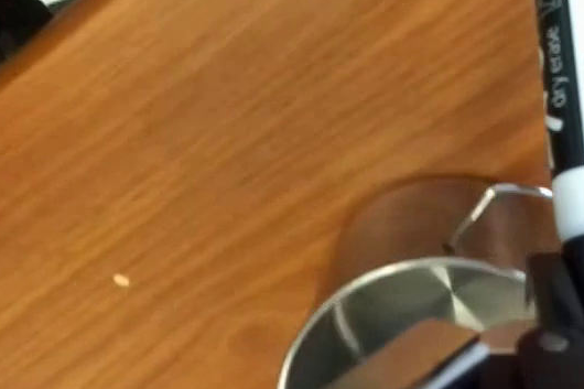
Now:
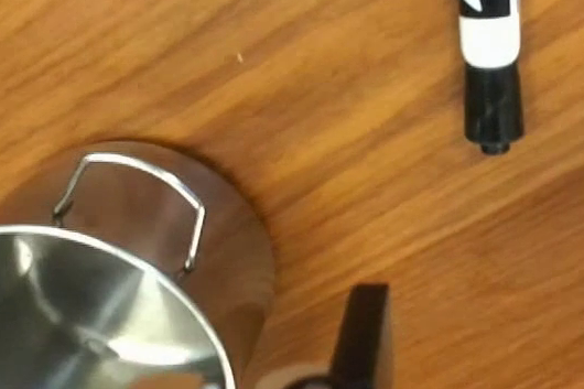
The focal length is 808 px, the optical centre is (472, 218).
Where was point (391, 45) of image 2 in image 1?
out of view
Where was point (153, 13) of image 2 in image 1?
[482, 51]
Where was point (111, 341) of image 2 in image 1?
hidden
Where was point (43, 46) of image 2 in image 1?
[371, 91]
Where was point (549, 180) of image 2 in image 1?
out of view
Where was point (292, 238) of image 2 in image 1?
out of view
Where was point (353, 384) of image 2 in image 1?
on the gripper
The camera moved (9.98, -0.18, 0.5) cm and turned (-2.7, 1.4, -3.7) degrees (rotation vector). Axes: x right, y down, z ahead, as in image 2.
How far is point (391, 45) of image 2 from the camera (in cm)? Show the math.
Same point in image 1: out of view, so can't triangulate
Depth ≈ 25.2 cm
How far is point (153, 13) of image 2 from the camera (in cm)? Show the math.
Same point in image 1: (482, 51)
Lens distortion: small
With the camera's turn undone = (482, 51) rotated by (2.7, -1.4, 3.7) degrees = (474, 11)
Parallax in x = 474 − 153 = 321 px
Pixels from centre = 474 − 472 = 2 px
Depth = (focal length × move right − pixels from centre × move ahead) / parallax = (808 × 9.98 − 2 × 0.5) / 321 = (8063.84 − 1) / 321 = 8062.84 / 321 = 25.1 cm
